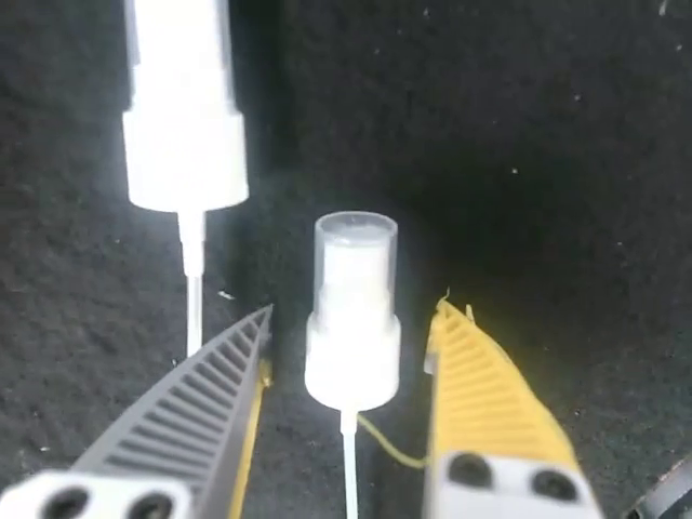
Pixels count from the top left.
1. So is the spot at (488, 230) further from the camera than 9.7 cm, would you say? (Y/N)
Y
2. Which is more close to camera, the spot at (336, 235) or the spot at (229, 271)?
The spot at (336, 235) is in front.
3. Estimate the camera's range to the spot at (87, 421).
14.9 cm from the camera.
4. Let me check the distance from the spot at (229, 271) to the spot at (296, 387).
I get 4.0 cm.
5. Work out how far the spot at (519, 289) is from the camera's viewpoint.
About 12.9 cm from the camera.
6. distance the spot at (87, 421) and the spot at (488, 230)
Close to 12.9 cm.
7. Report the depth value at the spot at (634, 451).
The depth is 14.9 cm.
